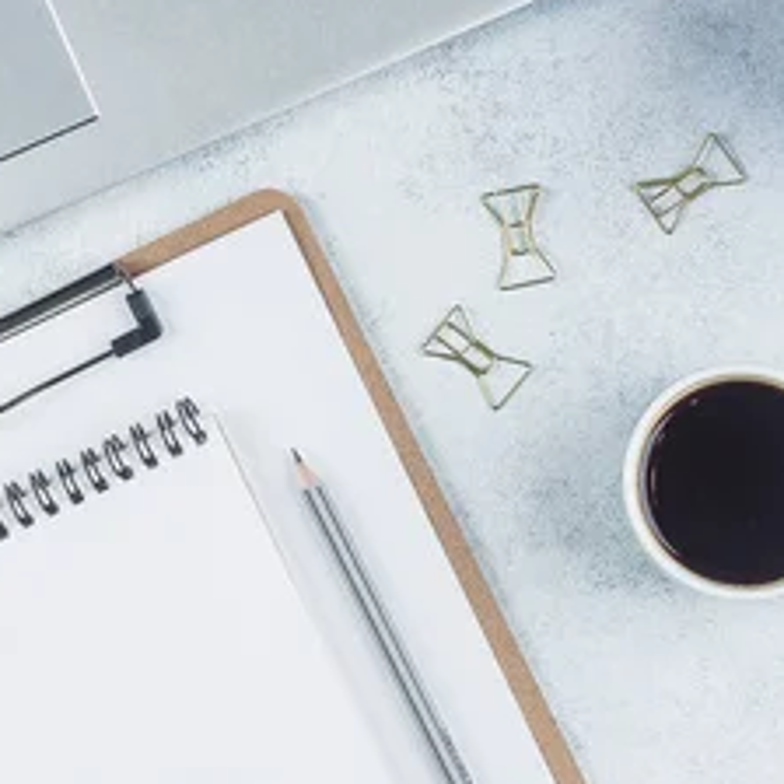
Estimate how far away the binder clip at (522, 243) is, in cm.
79.8
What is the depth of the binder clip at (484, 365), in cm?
79.5
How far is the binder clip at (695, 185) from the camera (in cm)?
79.9
